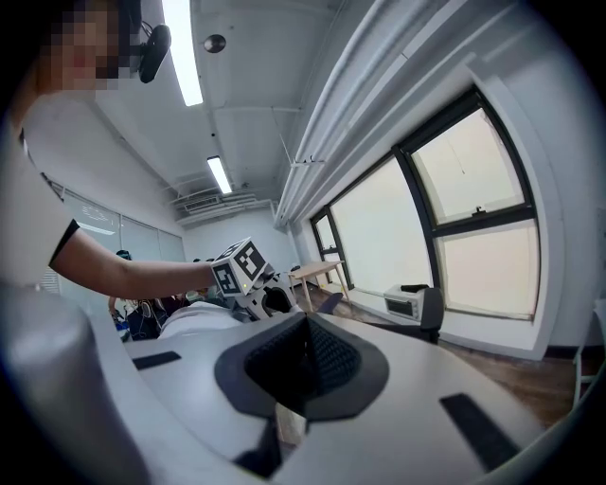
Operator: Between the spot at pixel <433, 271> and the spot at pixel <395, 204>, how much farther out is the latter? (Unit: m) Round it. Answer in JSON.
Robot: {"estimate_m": 0.3}
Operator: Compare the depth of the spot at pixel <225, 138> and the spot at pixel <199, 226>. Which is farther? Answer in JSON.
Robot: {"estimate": "spot at pixel <199, 226>"}
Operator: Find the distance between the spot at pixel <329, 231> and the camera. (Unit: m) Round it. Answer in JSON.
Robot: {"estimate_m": 2.9}
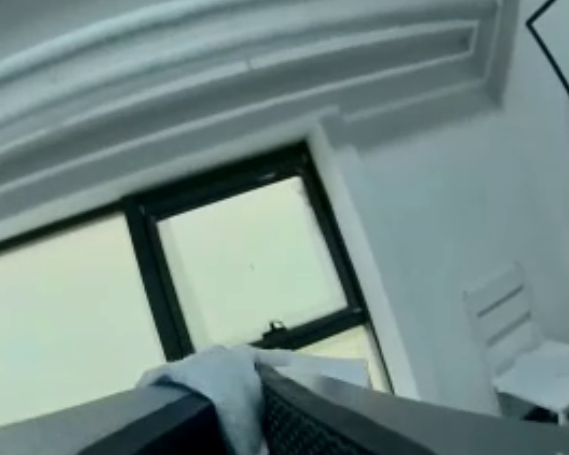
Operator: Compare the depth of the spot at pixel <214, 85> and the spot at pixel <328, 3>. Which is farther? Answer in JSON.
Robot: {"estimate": "spot at pixel <214, 85>"}
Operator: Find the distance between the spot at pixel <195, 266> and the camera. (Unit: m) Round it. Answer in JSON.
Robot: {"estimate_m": 1.5}
